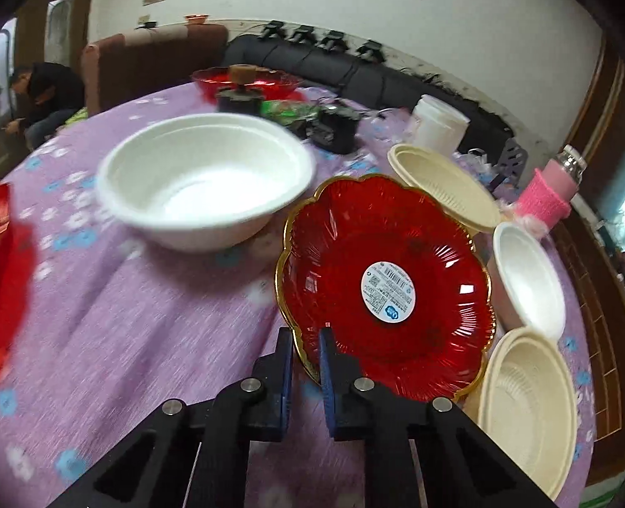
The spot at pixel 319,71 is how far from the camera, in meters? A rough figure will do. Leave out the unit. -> 1.09
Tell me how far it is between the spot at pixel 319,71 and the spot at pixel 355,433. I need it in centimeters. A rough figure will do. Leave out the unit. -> 144
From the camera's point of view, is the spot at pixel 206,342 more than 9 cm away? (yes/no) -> yes
